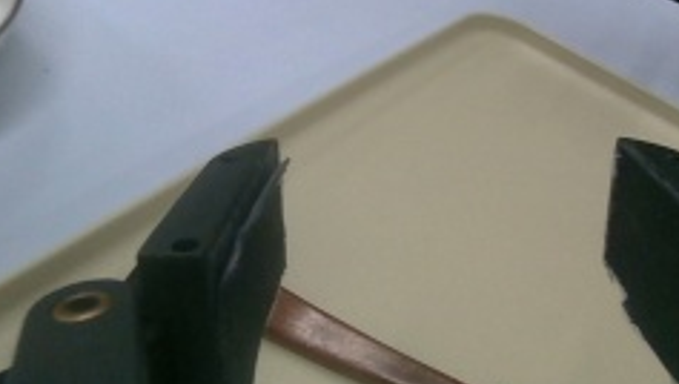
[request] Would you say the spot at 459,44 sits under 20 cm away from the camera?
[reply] no
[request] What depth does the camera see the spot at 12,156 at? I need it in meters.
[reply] approximately 0.233 m
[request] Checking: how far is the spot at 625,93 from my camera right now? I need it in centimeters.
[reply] approximately 35.6 cm
